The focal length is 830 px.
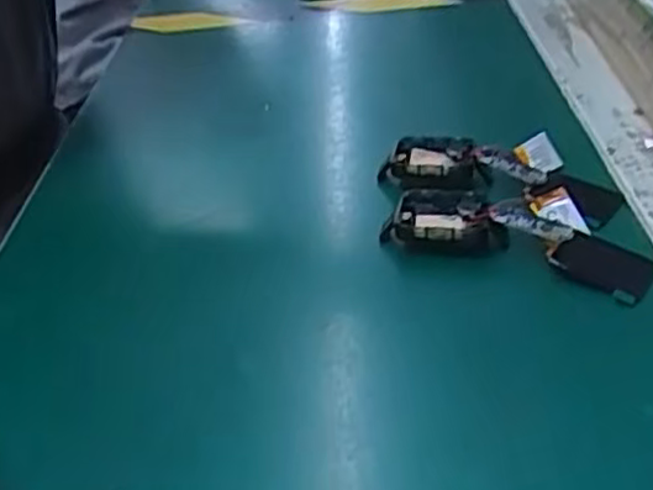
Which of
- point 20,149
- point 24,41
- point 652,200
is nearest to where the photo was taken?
point 652,200

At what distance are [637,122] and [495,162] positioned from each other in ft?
0.329

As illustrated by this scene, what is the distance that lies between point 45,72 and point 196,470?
264mm

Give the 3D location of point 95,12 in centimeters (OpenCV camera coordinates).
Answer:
(-32.8, -33.0, 116.5)

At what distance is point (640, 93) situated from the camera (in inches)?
18.26

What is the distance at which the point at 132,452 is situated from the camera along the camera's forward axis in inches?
18.95

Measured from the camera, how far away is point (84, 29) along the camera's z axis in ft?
3.895

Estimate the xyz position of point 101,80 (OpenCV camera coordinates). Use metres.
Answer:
(-0.309, -0.225, 1.124)

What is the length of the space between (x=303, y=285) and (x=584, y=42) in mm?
264

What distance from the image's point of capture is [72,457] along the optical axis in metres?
0.479

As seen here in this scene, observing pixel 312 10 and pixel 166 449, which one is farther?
pixel 312 10

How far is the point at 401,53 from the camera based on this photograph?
736 mm

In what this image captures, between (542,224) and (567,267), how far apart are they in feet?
0.081

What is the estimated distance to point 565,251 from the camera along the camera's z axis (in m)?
0.341

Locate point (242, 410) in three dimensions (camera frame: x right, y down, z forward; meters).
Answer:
(-0.048, 0.095, 0.471)

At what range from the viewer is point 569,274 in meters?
0.340

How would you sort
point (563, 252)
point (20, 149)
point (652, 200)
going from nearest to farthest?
point (563, 252) < point (652, 200) < point (20, 149)

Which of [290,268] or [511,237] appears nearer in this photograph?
[511,237]

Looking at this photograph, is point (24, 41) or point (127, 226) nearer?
point (127, 226)

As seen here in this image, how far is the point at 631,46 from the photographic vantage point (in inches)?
18.90

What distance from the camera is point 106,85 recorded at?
113.0cm

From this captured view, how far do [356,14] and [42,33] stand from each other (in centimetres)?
26.5

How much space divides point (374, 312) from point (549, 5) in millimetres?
337
